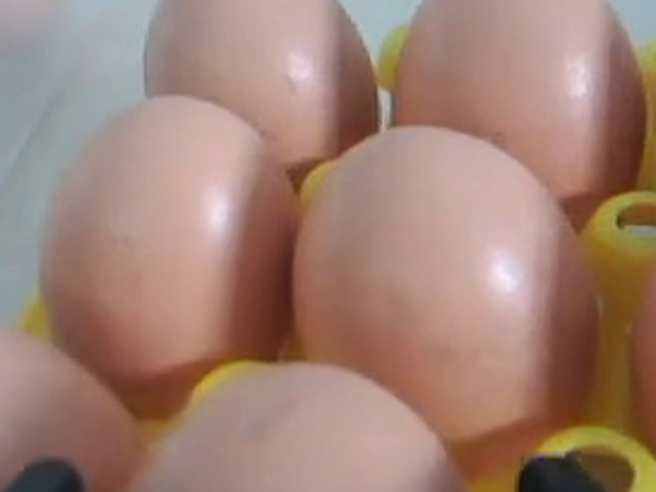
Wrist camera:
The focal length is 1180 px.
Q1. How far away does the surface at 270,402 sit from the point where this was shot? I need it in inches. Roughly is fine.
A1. 4 in

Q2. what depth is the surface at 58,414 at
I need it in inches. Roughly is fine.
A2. 5 in

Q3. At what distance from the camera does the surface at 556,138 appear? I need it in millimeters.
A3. 182 mm

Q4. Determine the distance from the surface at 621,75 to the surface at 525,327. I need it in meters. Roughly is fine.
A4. 0.06 m

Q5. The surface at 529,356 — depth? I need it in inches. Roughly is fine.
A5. 6 in

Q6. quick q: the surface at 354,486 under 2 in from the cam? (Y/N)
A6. N

